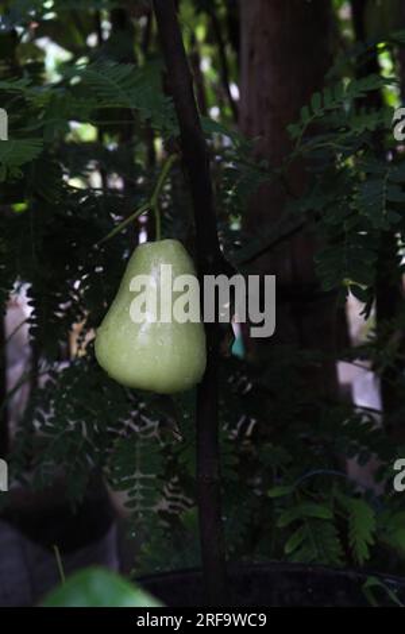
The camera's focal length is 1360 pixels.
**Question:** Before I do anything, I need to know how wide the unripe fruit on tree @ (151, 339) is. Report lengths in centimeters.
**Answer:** 4.5 cm.

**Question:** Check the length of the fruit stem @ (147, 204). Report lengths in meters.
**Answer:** 0.051 m.

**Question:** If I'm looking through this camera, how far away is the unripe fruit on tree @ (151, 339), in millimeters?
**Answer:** 579 mm.

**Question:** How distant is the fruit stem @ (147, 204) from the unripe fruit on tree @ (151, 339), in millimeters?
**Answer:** 59 mm.

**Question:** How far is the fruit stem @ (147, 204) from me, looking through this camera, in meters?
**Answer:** 0.585 m.

